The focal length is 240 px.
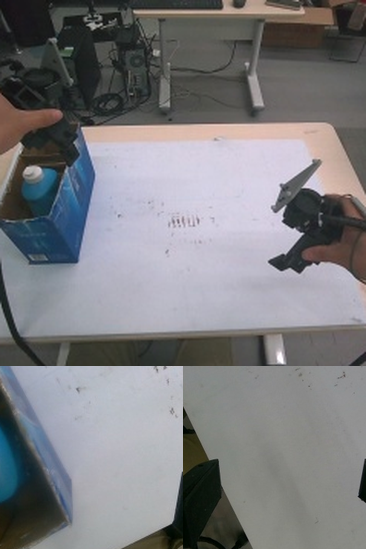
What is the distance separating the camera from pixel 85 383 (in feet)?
1.164

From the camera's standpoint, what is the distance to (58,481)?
0.227 meters

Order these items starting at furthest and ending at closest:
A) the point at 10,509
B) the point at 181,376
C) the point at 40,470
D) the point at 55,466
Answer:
the point at 181,376 > the point at 10,509 > the point at 55,466 > the point at 40,470

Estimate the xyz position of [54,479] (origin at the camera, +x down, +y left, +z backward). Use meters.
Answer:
(0.019, 0.033, -0.202)

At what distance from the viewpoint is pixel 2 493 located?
189 millimetres

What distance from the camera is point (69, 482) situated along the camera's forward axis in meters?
0.332

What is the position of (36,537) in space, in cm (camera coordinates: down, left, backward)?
(7.4, 5.1, -21.2)

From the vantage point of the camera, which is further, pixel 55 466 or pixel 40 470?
pixel 55 466

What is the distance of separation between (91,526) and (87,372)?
23.9 cm

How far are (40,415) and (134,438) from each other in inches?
5.77

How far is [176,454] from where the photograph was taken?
1.270 feet

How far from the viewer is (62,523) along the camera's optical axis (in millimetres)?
205

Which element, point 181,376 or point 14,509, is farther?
point 181,376

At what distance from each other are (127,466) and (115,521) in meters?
0.090

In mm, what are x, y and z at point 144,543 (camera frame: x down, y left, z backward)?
(191, -114, -534)

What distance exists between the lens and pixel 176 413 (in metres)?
0.379

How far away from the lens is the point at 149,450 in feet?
1.248

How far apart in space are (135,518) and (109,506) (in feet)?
0.159

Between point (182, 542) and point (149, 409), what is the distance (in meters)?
0.343

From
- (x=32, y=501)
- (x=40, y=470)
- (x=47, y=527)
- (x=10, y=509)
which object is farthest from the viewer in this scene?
(x=32, y=501)

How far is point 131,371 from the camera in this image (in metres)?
0.362

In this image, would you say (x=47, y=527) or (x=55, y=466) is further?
(x=55, y=466)

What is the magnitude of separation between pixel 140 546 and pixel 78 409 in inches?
13.37
